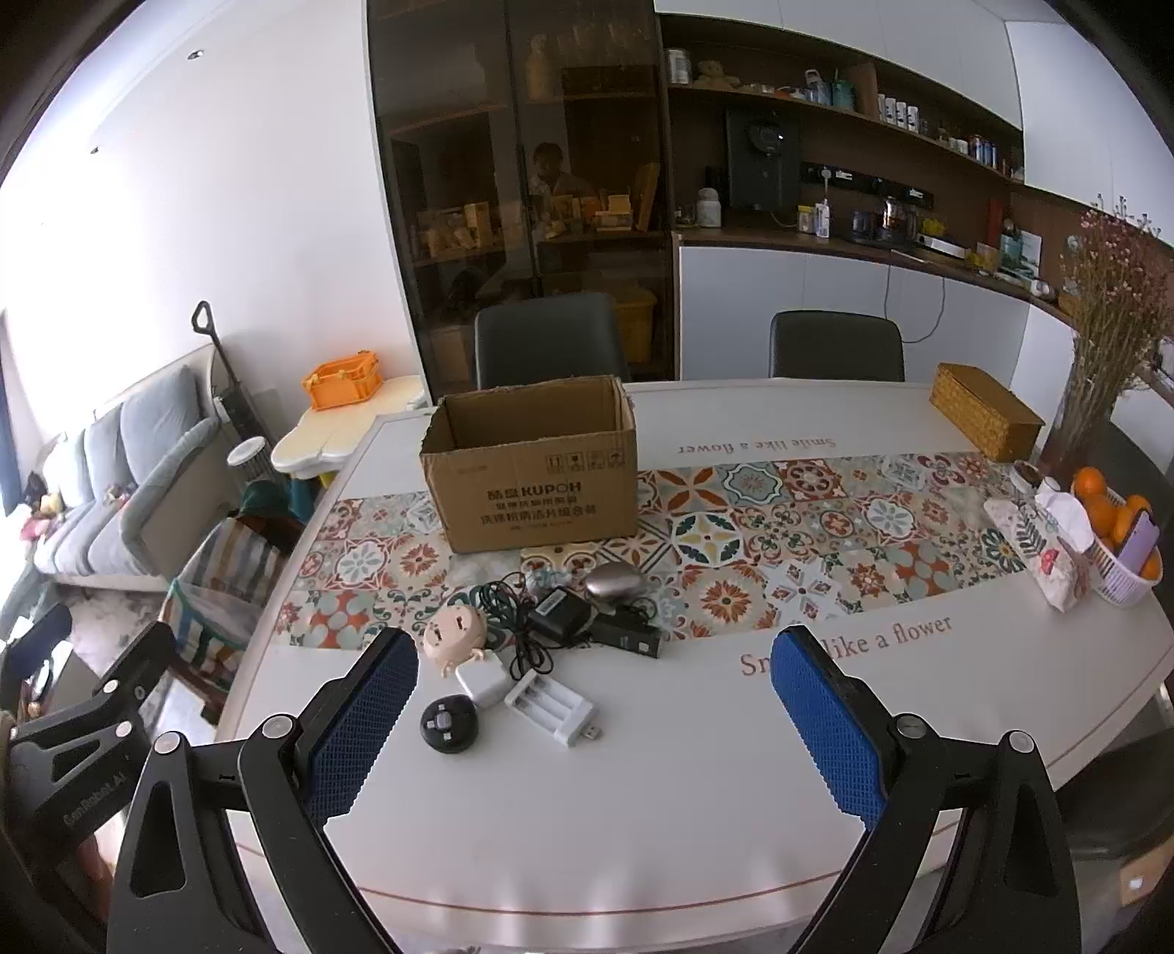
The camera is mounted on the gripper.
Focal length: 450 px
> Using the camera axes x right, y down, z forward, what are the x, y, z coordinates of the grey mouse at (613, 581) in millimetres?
[20, 79, 465]
